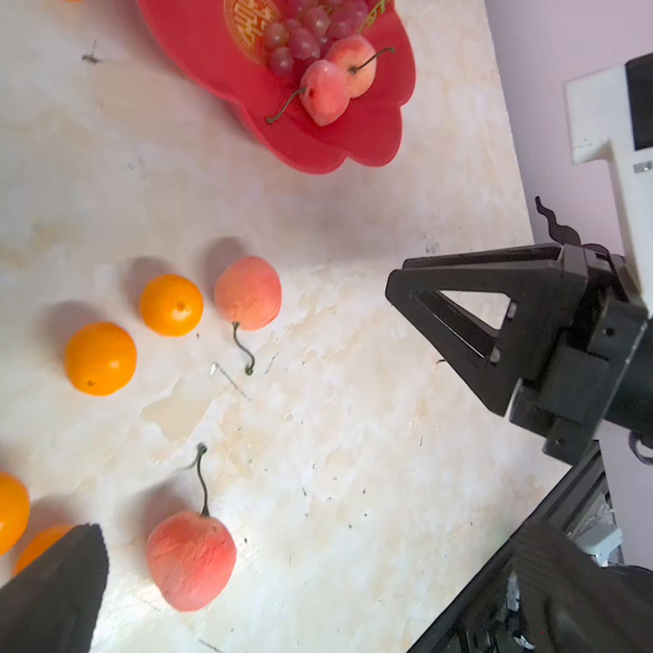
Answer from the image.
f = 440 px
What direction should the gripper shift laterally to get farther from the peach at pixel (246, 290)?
right

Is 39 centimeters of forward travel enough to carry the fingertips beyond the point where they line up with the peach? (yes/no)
Yes

